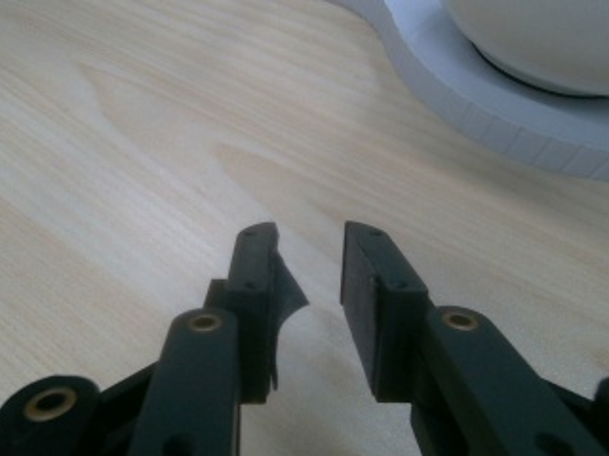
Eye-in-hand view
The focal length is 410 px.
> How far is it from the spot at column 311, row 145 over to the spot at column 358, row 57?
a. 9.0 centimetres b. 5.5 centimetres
b
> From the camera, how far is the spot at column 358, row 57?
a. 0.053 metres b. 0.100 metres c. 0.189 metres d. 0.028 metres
c
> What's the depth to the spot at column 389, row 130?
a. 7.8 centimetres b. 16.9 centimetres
b
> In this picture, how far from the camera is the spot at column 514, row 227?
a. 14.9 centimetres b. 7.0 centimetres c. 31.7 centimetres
a
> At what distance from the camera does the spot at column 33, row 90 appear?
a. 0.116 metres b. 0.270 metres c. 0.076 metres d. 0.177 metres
d
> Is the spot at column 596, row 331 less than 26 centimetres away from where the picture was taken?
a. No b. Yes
b
